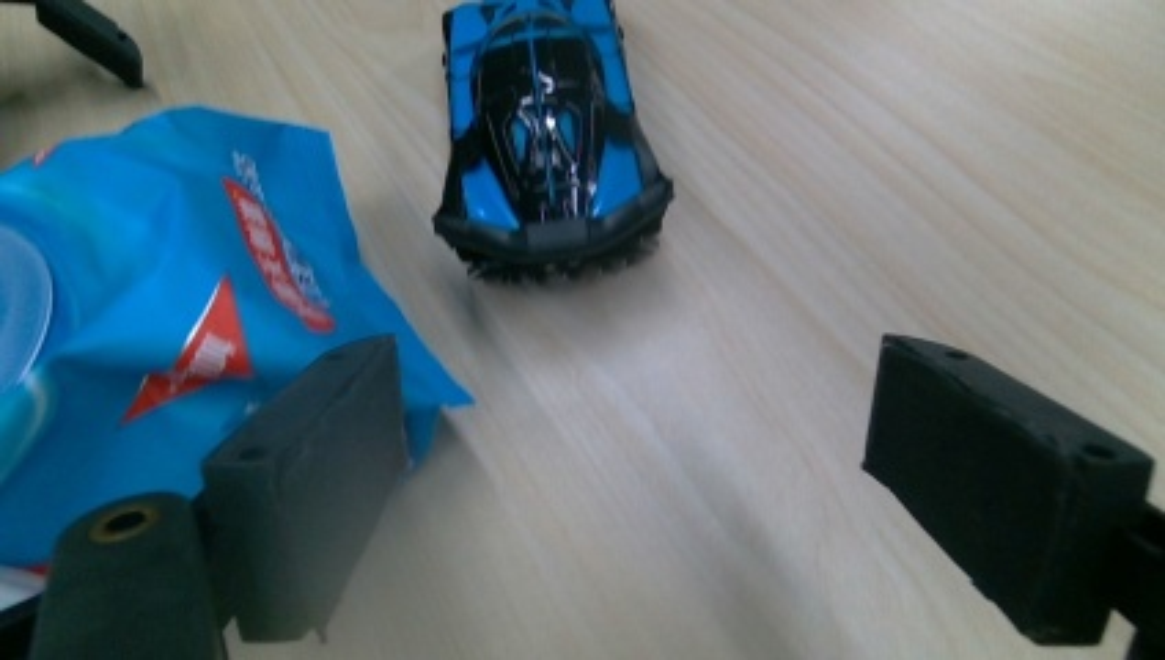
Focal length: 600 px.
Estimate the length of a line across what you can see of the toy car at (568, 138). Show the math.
Physical size ≈ 6.0 cm
Opposite edges: (451, 138), (644, 138)
Size in the image = 644 − 451 = 193 px
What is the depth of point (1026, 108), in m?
0.21
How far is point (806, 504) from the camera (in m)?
0.15
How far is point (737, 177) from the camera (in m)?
0.21
